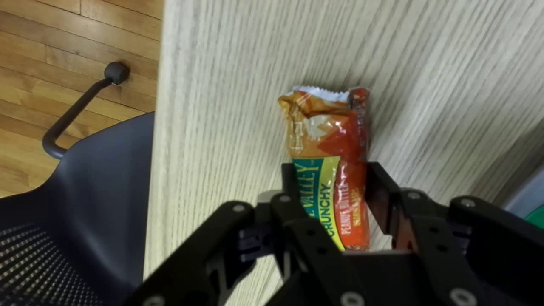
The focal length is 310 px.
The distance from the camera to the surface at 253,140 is 182 mm.
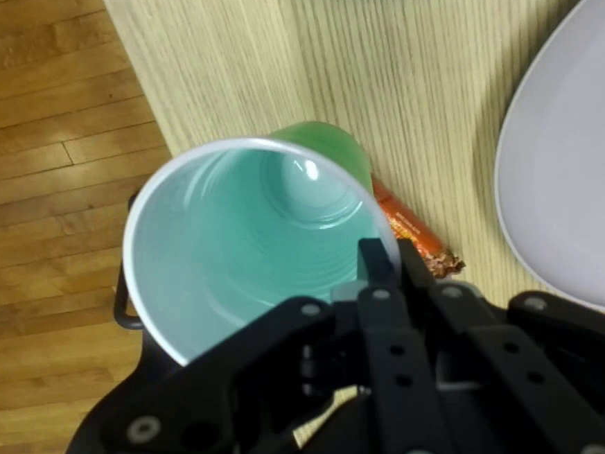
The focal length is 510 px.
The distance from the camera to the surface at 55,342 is 1468 mm.
